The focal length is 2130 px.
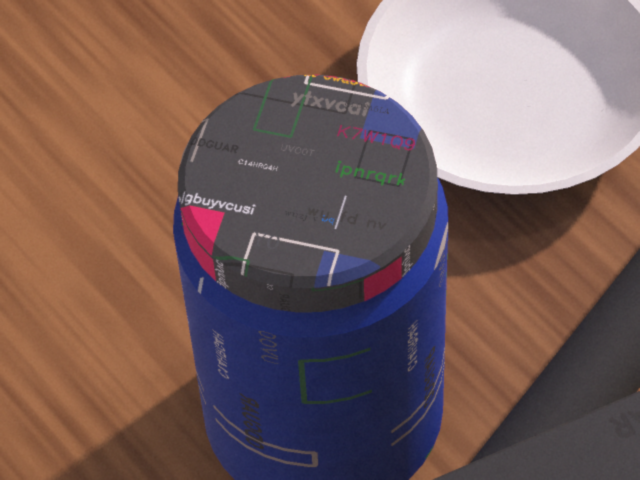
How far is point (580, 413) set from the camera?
1.929ft

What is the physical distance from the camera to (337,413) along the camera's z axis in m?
0.547

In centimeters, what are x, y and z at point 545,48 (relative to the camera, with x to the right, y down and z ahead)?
(7.2, -6.1, 68.4)

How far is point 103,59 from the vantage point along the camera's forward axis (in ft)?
2.273

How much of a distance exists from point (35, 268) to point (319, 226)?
0.166 m

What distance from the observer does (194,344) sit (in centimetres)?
55.9

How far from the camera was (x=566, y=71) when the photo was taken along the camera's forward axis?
0.678 metres

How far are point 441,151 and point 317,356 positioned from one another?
0.506 feet

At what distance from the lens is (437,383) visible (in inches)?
22.75

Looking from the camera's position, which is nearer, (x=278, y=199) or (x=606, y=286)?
(x=278, y=199)

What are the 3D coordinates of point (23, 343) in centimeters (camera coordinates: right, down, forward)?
(-8.8, 3.1, 63.4)

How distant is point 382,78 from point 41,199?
0.113 meters

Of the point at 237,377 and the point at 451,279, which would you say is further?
the point at 451,279

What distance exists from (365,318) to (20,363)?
0.153 meters

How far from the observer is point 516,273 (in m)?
0.642

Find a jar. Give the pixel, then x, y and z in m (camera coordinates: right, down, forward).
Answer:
(315, 281), at (-0.001, 0.010, 0.501)

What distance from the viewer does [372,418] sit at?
0.555m

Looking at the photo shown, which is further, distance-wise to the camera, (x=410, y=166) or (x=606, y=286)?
(x=606, y=286)
